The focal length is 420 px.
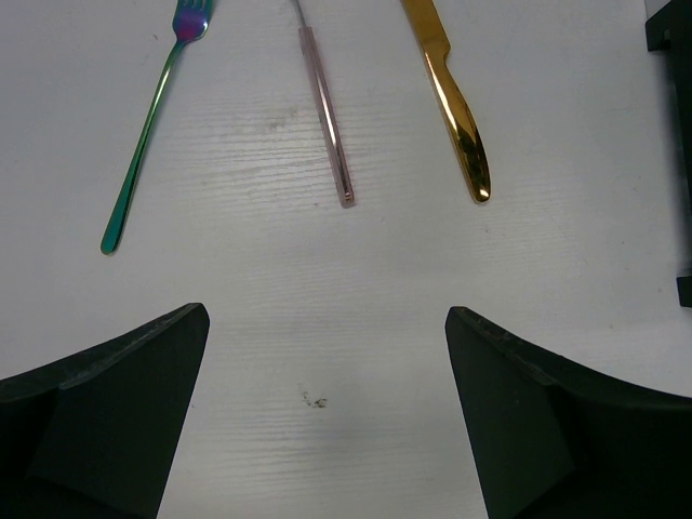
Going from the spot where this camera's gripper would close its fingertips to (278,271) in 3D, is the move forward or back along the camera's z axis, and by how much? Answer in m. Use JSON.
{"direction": "forward", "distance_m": 0.128}

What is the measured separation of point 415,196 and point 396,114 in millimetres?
56

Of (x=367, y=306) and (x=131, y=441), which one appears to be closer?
(x=131, y=441)

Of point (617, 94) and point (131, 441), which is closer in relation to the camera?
point (131, 441)

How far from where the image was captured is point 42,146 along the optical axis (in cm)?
28.3

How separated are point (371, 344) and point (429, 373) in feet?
0.138

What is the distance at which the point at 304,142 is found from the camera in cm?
27.8

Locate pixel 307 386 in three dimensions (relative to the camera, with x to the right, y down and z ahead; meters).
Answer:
(-0.022, 0.078, 0.275)

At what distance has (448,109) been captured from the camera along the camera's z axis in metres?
0.273

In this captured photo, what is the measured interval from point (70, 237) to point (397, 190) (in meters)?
0.221

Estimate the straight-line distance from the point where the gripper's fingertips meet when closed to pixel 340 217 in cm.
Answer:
13.6

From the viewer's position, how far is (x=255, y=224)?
0.912 ft

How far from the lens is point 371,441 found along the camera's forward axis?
0.273 metres

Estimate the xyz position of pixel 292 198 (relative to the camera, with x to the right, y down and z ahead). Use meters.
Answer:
(-0.032, -0.044, 0.277)

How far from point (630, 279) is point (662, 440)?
0.265 meters

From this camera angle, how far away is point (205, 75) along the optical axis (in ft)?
0.920

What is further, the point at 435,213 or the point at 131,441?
the point at 435,213

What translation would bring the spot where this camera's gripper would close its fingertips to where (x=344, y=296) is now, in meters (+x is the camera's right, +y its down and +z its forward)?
(0.008, 0.003, 0.126)

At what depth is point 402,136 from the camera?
0.276 metres

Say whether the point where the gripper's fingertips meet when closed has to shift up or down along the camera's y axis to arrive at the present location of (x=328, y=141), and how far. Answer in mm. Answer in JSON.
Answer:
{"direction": "up", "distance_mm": 99}

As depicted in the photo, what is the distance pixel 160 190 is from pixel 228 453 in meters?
0.180

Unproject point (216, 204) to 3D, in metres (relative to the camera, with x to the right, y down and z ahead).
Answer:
(-0.082, -0.040, 0.279)

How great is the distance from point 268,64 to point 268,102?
0.026 m

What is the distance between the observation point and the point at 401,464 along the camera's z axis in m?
0.272

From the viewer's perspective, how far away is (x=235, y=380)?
10.90 inches
